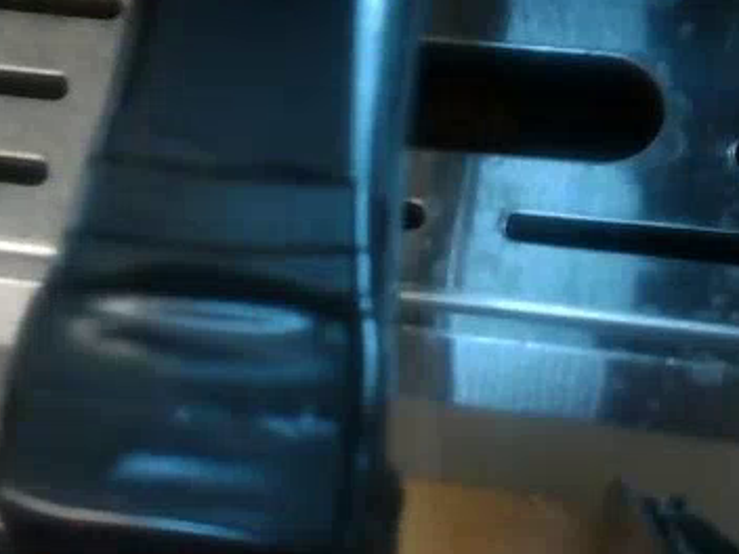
(1) Under 8 cm from the camera, the spot at (561, 76)? True or false?
Solution: False.
(2) How far would I have to move to get from the spot at (561, 76) to the spot at (108, 9) in a straight line?
Solution: 7.6 cm.
(3) How far from the camera would you say the spot at (448, 546) is?
Solution: 23.5 cm.
(4) is the spot at (271, 510) nearer to camera compared to the spot at (108, 9)
True or false?
Solution: True.
(5) What is the depth value of the spot at (530, 238)?
Solution: 19.7 cm.
(6) Taking 26 cm as the threshold, is the spot at (515, 242) beyond it from the camera? True or false?
Solution: False.
(7) How much distance separates the camera from the spot at (620, 22)?
Solution: 20.9 cm.
